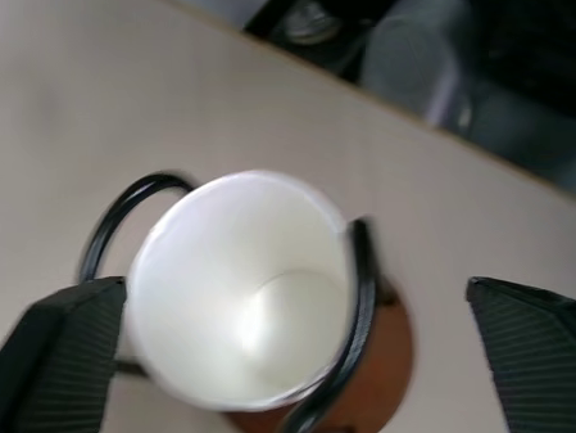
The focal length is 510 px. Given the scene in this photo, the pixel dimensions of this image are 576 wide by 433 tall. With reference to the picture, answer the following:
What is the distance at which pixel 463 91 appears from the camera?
16.13 inches

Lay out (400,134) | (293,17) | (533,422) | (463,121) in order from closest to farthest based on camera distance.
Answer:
1. (533,422)
2. (400,134)
3. (463,121)
4. (293,17)

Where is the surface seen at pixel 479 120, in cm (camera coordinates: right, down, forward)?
(14.8, -7.4, 41.3)

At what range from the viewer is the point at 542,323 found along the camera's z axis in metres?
0.08

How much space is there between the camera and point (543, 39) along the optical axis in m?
0.34

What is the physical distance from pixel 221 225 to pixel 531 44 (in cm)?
27.7

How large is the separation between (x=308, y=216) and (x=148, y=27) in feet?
0.76

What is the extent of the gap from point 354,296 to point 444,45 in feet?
1.08

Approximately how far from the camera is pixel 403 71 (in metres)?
0.43

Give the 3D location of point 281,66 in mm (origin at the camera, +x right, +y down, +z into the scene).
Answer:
(-4, -88, 307)

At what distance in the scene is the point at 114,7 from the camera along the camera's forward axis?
0.36 m

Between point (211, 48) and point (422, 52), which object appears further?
point (422, 52)

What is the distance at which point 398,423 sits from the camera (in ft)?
0.74

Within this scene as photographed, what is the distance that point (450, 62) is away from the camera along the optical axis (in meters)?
0.41

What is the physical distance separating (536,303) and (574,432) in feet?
0.07

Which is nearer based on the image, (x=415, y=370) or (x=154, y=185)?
(x=154, y=185)

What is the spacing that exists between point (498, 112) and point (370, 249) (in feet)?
1.02

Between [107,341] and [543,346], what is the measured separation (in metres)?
0.07

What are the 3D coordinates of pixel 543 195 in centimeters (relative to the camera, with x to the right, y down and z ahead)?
(11.9, -0.9, 24.8)

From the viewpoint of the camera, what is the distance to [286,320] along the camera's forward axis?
21.0 cm

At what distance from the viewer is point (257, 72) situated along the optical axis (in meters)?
0.31

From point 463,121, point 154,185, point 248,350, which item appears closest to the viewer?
point 154,185

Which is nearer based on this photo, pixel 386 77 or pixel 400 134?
pixel 400 134
